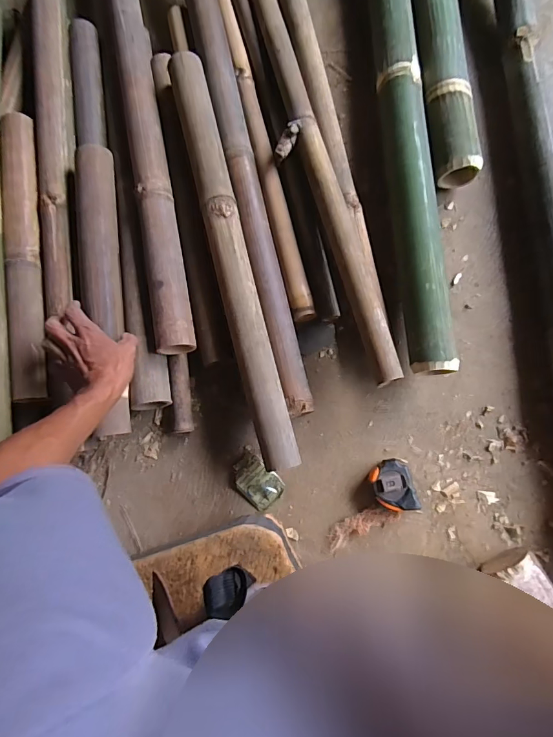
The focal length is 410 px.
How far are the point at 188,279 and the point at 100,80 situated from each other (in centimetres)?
33.6

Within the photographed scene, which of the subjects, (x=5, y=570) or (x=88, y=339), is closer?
(x=5, y=570)

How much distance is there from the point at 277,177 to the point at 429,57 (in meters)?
0.276

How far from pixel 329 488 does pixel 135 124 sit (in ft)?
1.883

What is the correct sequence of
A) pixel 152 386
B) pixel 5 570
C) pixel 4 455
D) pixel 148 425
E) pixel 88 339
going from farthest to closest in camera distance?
pixel 148 425, pixel 152 386, pixel 88 339, pixel 4 455, pixel 5 570

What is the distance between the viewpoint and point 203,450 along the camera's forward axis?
0.603 metres

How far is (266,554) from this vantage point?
48.5 centimetres

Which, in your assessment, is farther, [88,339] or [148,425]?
[148,425]

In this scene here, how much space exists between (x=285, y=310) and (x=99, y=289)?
0.818 feet

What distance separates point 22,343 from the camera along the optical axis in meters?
0.535

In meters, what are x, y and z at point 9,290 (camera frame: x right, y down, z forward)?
(-0.350, -0.103, 0.541)

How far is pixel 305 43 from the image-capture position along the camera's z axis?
62.3 centimetres

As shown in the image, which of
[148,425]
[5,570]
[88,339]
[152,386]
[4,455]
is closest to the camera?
[5,570]

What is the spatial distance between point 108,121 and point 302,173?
299 mm

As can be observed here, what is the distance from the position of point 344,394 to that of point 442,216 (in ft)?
1.014

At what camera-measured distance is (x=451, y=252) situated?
0.612 meters

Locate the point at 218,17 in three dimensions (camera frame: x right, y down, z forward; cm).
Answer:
(-8.8, -53.5, 62.9)

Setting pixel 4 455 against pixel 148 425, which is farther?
pixel 148 425

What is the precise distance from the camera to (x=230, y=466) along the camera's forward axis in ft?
1.959

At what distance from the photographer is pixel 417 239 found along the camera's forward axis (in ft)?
1.821

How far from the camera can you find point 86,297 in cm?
54.1

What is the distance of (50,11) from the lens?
0.584m

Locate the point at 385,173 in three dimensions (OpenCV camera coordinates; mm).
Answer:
(159, -285, 605)
